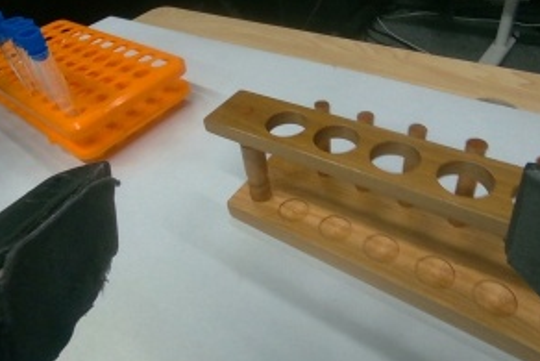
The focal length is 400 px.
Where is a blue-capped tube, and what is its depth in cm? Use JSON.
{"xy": [50, 78], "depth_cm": 29.8}
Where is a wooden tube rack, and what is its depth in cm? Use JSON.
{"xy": [357, 202], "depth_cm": 25.8}
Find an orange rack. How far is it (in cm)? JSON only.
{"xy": [126, 86], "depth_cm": 35.7}
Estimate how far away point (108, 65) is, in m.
0.39
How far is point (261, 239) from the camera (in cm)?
26.4
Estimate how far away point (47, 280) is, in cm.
6.4
